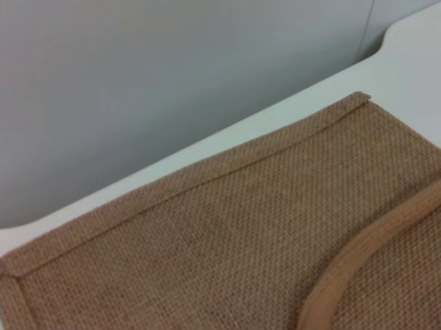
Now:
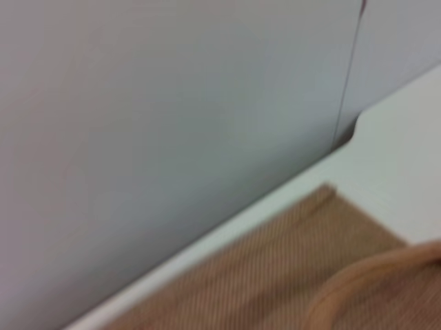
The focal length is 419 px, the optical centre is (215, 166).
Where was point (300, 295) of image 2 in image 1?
[323, 199]
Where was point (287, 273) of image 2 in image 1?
[309, 177]
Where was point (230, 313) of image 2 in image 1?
[243, 212]
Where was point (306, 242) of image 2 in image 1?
[333, 148]
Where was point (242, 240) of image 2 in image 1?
[259, 143]
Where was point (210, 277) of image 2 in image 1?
[222, 175]
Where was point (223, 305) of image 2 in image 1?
[235, 204]
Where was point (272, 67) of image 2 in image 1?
out of view
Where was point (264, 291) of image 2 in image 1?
[282, 193]
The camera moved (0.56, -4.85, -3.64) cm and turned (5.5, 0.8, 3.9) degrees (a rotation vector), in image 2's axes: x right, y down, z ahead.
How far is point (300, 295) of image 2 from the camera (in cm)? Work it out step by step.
Match in image 1: (323, 199)
Lens distortion: small
Without the rotation = (323, 199) rotated by (-5.5, -0.8, -3.9) degrees = (321, 232)
Shift in y = 232 - 295 = -63 px
Pixels from centre = 232 - 166 = 66 px
Depth = (focal length × move down - pixels from centre × move ahead) / shift = (419 × (-4.85) - 66 × (-3.64)) / (-63) = (-2032.15 - (-240.24)) / (-63) = -1791.91 / (-63) = 28.4 cm
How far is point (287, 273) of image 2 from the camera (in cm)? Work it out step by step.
Match in image 1: (309, 177)
Lens distortion: small
Without the rotation = (309, 177) rotated by (-5.5, -0.8, -3.9) degrees = (305, 211)
Shift in y = 211 - 273 = -62 px
Pixels from centre = 211 - 166 = 45 px
Depth = (focal length × move down - pixels from centre × move ahead) / shift = (419 × (-4.85) - 45 × (-3.64)) / (-62) = (-2032.15 - (-163.8)) / (-62) = -1868.35 / (-62) = 30.1 cm
